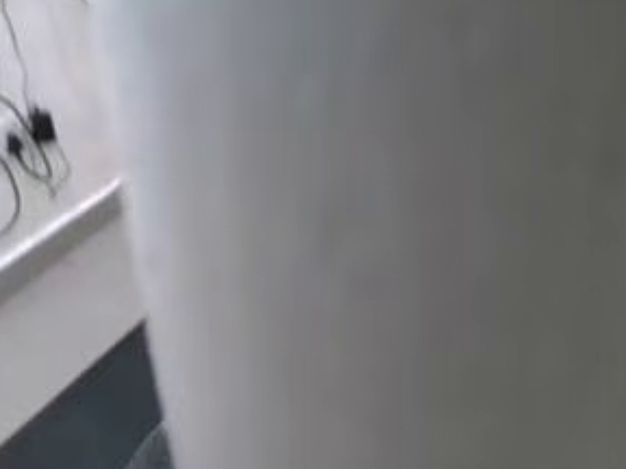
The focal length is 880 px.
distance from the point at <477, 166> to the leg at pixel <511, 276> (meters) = 0.007
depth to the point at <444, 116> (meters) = 0.045
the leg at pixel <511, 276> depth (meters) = 0.047
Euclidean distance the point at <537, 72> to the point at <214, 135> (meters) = 0.018
